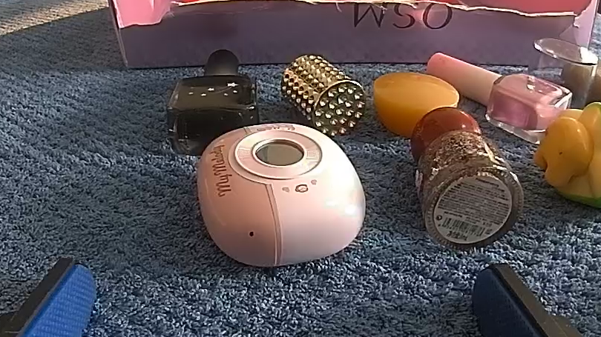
If you flipped this picture across its vertical axis, on which side of the glitter jar at (469, 193) would the pink compact at (279, 189) be: right or left?

right

To slide the studded gold cylinder at (332, 100) away from the glitter jar at (469, 193), which way do I push it, left or right, from the camera's view?

left

If a fog effect that thickens with distance were added to this image, which of the pink compact at (279, 189) or the studded gold cylinder at (332, 100) would stay more clearly visible?

the pink compact

